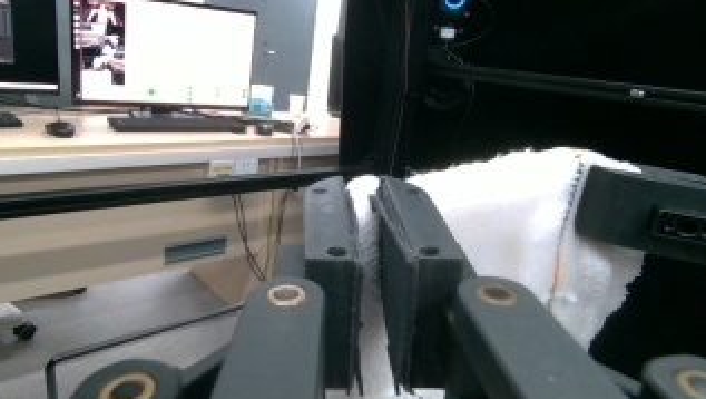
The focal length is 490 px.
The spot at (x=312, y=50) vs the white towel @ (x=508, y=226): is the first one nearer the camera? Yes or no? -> No
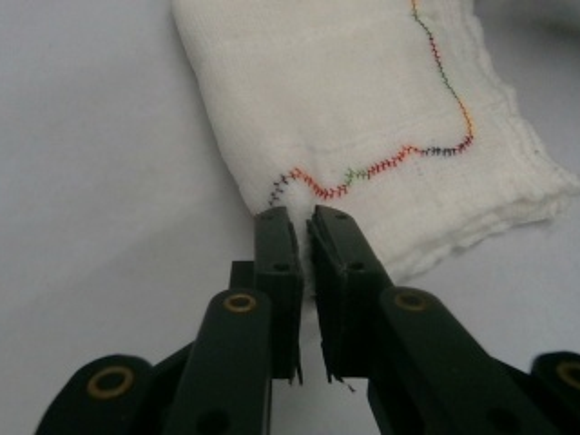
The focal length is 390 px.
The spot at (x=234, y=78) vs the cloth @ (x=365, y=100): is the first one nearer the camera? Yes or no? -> Yes
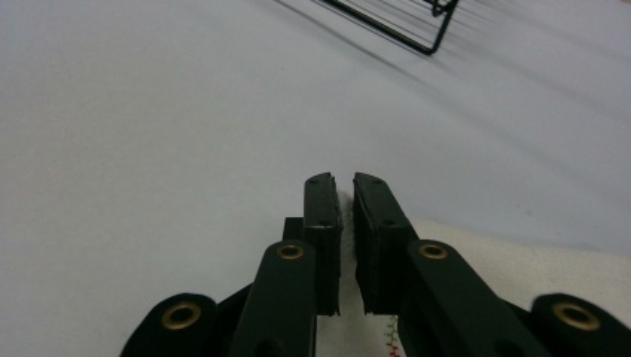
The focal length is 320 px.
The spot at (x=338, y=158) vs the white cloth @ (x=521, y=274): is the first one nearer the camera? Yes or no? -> No
